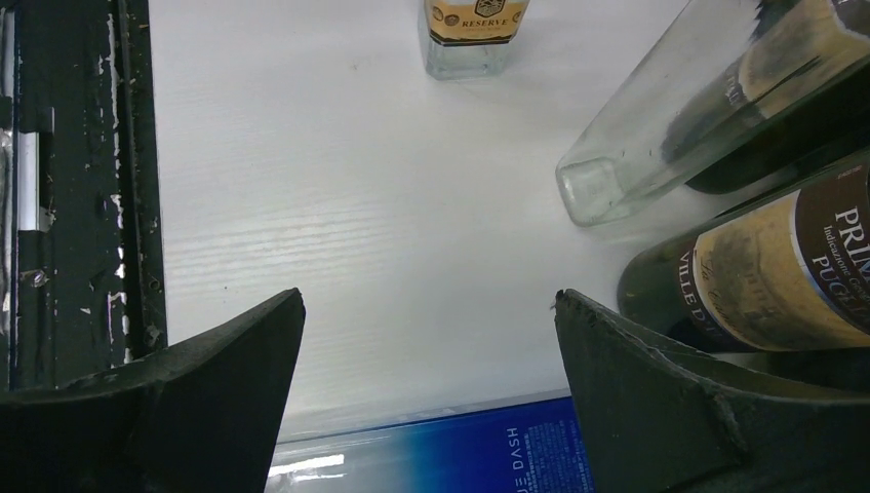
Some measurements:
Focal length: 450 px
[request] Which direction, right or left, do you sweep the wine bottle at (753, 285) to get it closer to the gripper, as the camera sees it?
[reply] left
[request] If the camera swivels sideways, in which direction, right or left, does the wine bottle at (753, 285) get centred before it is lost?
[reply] right
